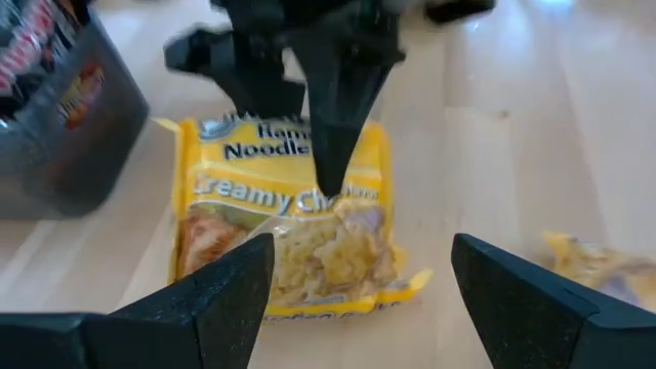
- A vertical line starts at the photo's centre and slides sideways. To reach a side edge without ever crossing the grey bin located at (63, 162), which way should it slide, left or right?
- Right.
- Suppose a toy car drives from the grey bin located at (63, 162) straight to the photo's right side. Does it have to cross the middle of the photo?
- Yes.
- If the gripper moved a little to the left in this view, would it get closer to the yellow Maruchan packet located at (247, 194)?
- Yes.
